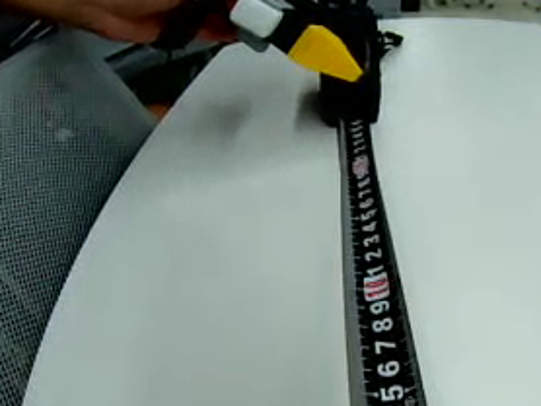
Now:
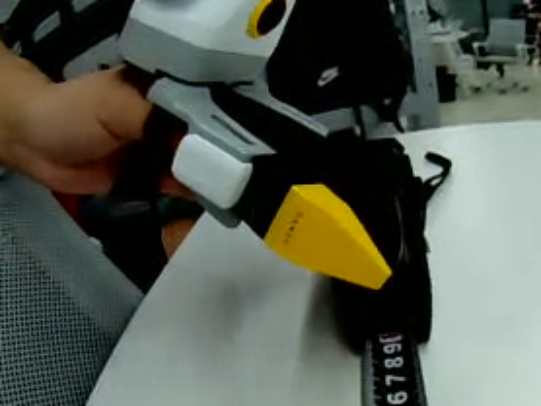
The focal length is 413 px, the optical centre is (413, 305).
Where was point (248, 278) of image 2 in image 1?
[246, 102]
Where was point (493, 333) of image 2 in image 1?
[418, 118]
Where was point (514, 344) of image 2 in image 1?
[431, 123]
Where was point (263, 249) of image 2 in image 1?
[256, 88]
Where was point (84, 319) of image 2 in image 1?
[112, 135]
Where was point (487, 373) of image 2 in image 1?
[412, 134]
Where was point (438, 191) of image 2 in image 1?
[391, 53]
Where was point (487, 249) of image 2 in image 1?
[421, 83]
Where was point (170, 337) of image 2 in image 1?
[187, 137]
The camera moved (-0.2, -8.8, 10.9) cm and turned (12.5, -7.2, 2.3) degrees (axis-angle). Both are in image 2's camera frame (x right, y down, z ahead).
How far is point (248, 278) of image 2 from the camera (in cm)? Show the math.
In image 1: (246, 102)
Lens distortion: too large to triangulate
Depth ≈ 27.3 cm
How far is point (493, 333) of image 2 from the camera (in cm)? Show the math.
In image 1: (418, 118)
Lens distortion: too large to triangulate
Depth ≈ 19.5 cm
